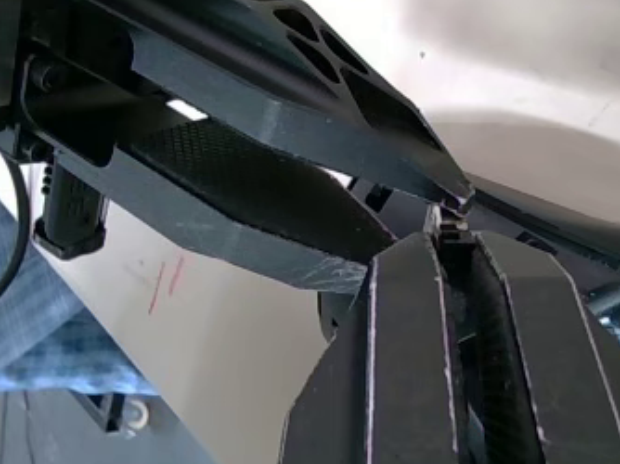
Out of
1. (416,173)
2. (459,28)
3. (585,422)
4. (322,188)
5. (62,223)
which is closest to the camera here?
(585,422)

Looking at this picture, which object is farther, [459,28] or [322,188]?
[459,28]

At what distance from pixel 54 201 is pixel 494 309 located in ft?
0.33

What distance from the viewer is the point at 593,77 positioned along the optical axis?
0.505ft

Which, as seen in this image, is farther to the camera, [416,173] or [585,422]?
[416,173]

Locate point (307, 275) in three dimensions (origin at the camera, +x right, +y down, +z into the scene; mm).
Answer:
(0, 7, 113)

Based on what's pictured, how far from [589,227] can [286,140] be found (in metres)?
0.07

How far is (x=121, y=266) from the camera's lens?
0.30m

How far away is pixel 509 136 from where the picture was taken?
0.17 meters

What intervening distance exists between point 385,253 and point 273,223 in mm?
27

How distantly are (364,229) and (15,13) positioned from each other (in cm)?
6.3

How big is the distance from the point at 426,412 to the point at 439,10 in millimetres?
147

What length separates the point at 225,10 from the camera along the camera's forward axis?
104 mm

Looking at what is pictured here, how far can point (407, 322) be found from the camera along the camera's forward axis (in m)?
0.07

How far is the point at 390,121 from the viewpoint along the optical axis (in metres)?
0.10

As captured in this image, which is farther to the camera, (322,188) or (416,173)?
(322,188)

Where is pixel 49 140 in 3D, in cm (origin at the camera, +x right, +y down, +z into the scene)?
(-4.2, -1.5, 12.2)

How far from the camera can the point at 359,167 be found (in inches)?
3.89

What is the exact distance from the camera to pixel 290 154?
10.2 cm

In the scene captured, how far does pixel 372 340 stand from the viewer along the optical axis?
6.9 cm

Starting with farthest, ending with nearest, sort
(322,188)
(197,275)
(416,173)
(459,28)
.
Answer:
(197,275)
(459,28)
(322,188)
(416,173)

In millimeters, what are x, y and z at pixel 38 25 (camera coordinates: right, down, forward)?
(-43, -33, 118)
